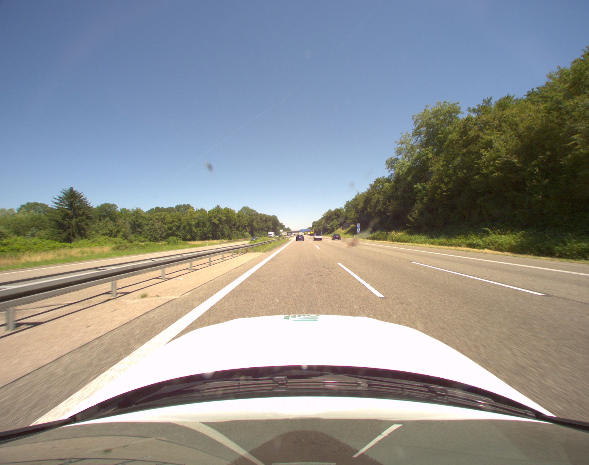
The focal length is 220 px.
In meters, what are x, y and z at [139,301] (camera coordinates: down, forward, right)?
(1.65, 5.23, -3.78)

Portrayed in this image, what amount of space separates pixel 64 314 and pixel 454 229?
30470mm

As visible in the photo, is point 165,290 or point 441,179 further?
point 441,179

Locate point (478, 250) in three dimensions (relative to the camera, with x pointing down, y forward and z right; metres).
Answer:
(1.40, 16.37, 13.38)

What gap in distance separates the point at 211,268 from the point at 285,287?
5413 mm

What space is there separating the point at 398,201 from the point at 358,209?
3827cm

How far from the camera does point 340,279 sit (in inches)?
284

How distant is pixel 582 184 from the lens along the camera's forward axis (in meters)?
13.6

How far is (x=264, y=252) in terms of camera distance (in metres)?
19.1

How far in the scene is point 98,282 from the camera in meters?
4.96

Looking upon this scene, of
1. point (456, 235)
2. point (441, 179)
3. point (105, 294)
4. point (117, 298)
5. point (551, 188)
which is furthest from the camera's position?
point (441, 179)

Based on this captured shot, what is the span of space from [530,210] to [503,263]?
12495 mm

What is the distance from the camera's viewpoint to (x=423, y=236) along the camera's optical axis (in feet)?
93.0

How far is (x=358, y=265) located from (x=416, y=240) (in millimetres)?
21787

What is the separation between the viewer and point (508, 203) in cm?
1942

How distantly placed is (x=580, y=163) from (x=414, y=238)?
16.5 meters

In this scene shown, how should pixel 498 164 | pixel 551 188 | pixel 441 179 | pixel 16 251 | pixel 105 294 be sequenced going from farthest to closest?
pixel 16 251 → pixel 441 179 → pixel 498 164 → pixel 551 188 → pixel 105 294

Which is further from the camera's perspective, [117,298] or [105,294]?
[105,294]

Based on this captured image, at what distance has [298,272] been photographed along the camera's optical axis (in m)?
8.77

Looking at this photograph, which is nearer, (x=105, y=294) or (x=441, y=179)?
(x=105, y=294)

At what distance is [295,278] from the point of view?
7.43 meters

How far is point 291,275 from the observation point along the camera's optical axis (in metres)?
8.02

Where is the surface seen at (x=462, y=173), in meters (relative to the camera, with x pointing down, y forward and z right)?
(-6.17, 23.75, 17.62)
